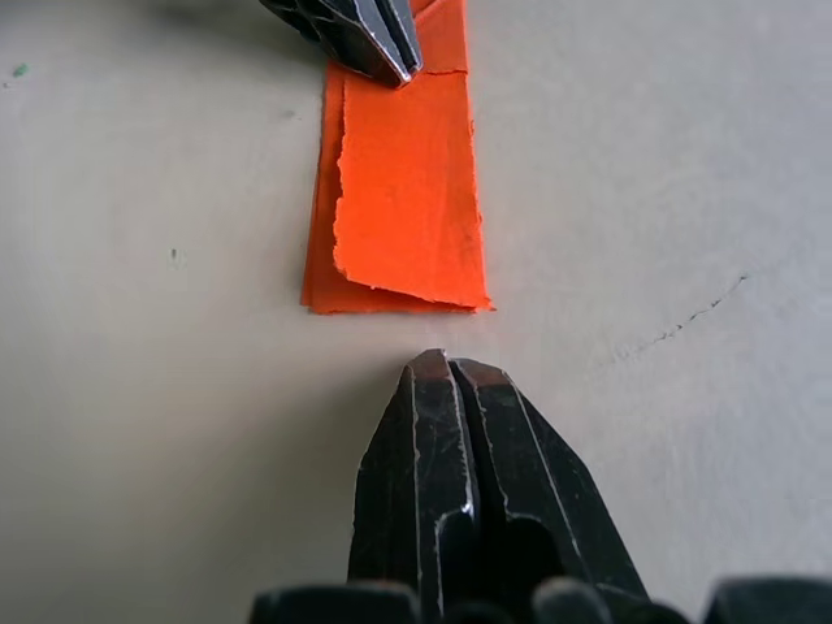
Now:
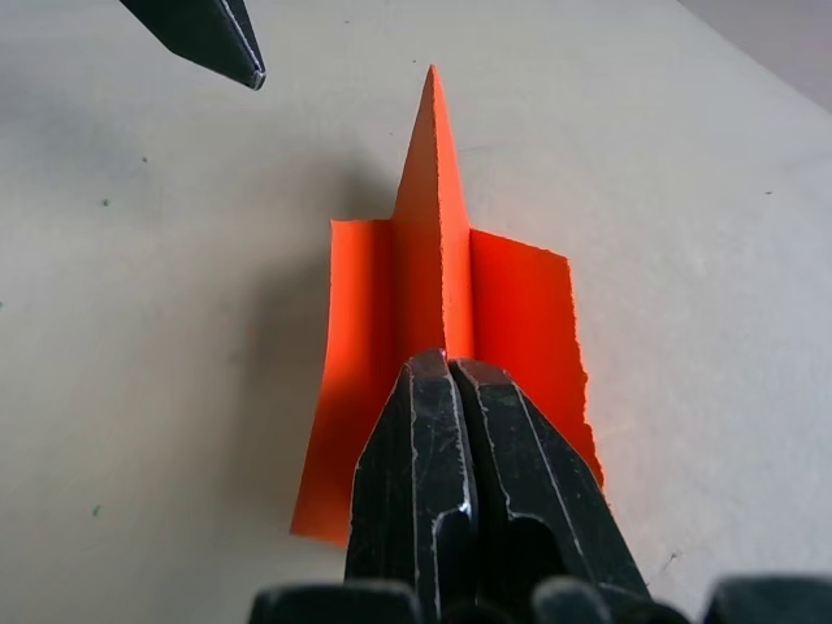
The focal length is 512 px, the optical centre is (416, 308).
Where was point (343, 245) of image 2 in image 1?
moved
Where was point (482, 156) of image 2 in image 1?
out of view
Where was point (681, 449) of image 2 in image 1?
[727, 186]
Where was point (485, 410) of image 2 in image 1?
on the gripper
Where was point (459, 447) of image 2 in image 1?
on the gripper
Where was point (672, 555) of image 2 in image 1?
[717, 277]
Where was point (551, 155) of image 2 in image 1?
out of view
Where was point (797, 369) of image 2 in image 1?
out of view
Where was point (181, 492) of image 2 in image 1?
[218, 226]
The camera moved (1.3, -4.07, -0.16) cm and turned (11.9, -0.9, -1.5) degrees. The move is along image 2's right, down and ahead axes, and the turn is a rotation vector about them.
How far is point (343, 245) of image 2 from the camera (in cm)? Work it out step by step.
Match in image 1: it moved, so can't triangulate
Depth ≈ 13.8 cm
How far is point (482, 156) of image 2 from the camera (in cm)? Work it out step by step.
Match in image 1: out of view, so can't triangulate
Depth ≈ 20.0 cm
